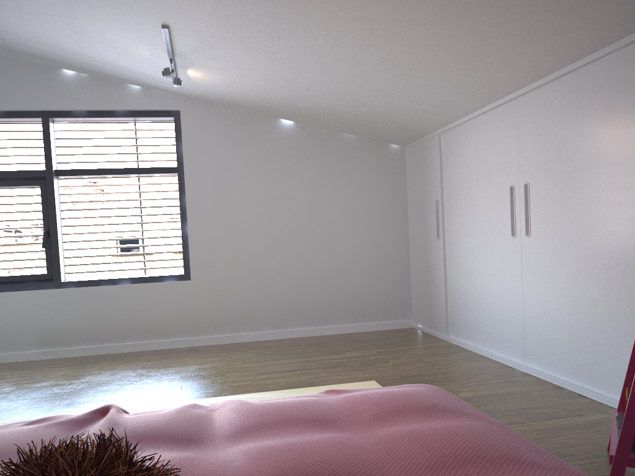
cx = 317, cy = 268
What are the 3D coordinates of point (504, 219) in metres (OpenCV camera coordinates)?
(1.25, -0.32, 3.68)

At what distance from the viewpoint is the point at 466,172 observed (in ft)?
13.6

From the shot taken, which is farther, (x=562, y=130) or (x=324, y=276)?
(x=324, y=276)

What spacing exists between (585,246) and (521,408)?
0.92 m

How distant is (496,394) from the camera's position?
305cm

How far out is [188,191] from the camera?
492 centimetres

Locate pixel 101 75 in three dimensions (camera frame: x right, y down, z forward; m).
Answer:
(-1.83, -1.64, 4.66)

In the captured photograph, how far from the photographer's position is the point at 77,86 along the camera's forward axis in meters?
4.70

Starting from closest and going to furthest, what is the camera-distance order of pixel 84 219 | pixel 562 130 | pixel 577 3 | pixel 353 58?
1. pixel 577 3
2. pixel 562 130
3. pixel 353 58
4. pixel 84 219

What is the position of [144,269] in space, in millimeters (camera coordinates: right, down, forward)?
(-1586, 10, 5042)

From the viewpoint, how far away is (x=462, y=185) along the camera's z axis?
4.24 meters

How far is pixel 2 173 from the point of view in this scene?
186 inches

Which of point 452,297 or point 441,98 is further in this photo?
point 452,297

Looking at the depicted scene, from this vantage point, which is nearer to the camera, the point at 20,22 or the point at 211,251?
the point at 20,22

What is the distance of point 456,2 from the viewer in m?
2.47

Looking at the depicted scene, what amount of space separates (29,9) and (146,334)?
8.75ft

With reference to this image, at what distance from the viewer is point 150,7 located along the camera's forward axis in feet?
10.1

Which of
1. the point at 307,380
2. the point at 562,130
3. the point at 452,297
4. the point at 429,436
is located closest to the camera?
the point at 429,436

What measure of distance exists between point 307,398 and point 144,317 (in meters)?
3.64

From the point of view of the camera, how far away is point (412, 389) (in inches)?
64.4

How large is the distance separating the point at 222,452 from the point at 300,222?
4.01 metres

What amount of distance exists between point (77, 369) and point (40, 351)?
2.23ft

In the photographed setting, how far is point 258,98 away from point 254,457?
387cm
